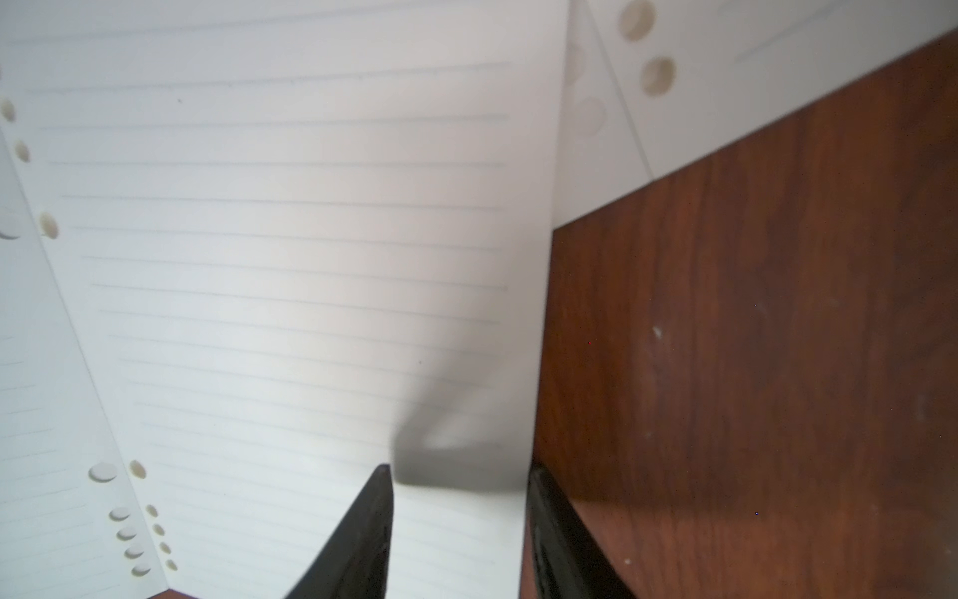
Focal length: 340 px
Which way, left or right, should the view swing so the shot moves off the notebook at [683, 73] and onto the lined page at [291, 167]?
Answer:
Left.
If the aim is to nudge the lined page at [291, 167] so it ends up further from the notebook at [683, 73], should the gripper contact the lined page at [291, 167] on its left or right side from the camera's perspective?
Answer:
Right.
